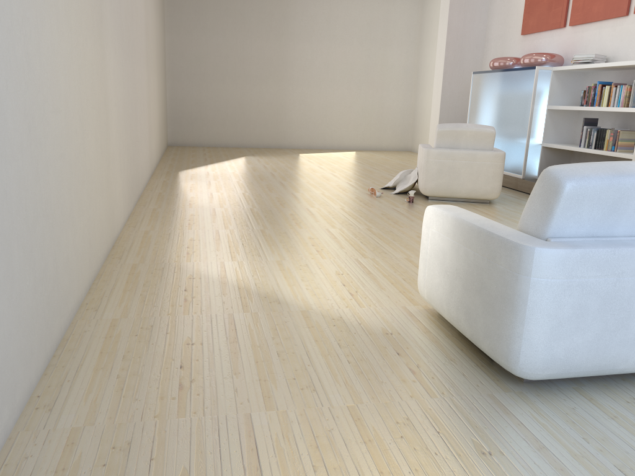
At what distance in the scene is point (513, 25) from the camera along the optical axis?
8.46 m

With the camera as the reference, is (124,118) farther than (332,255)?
Yes

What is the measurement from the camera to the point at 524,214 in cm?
215

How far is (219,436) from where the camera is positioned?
1721 mm

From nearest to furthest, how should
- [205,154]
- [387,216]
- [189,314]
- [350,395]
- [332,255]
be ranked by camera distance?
[350,395], [189,314], [332,255], [387,216], [205,154]

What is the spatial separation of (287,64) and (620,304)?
1051 cm

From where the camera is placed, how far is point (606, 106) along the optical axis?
19.8 feet

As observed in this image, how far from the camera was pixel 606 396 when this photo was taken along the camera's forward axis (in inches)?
81.0

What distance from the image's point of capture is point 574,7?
23.1 feet

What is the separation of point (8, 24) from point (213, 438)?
57.1 inches

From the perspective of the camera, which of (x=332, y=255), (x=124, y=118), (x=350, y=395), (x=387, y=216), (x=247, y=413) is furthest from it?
(x=387, y=216)

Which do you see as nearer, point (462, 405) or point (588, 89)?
point (462, 405)

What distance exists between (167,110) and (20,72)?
9906 mm

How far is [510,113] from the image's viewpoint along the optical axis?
289 inches

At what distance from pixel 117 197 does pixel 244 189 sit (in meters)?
2.46

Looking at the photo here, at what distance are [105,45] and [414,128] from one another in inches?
375

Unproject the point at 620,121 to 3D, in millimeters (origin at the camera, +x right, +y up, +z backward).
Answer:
(3496, 1349, -6347)

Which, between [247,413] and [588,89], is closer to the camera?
[247,413]

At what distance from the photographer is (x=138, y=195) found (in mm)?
5531

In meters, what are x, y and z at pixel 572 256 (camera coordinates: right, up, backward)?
(0.89, -0.06, -1.91)

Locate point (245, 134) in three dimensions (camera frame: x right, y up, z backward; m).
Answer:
(-1.53, 2.22, -11.78)

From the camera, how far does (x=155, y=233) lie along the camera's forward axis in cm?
419

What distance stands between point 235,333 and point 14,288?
98 centimetres
